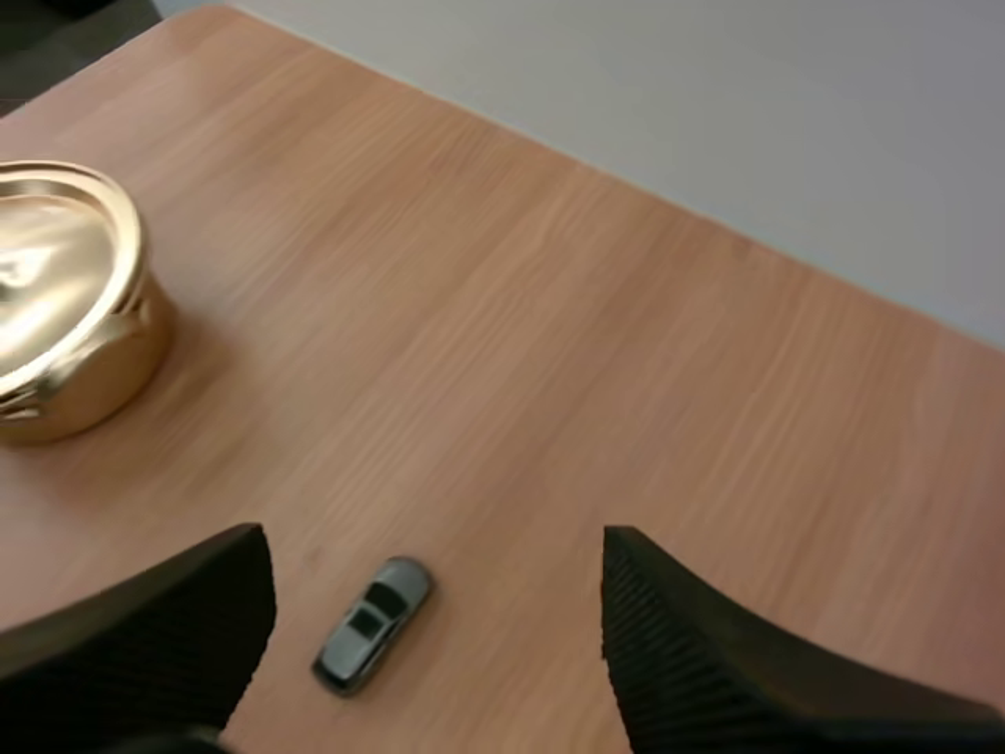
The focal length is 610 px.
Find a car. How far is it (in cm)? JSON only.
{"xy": [396, 592], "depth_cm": 29.1}
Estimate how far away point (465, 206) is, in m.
0.436
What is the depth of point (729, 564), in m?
0.309
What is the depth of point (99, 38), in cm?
183.3
